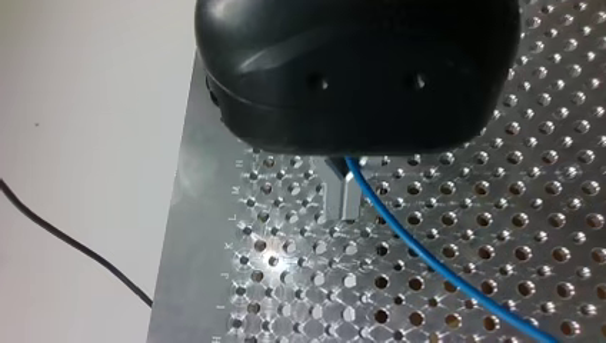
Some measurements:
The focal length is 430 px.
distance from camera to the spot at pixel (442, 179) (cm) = 28.1
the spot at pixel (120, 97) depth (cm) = 37.7
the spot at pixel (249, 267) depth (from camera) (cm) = 29.1
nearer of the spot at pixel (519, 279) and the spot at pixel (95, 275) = spot at pixel (519, 279)
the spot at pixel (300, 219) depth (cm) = 29.4
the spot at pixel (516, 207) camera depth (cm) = 26.5
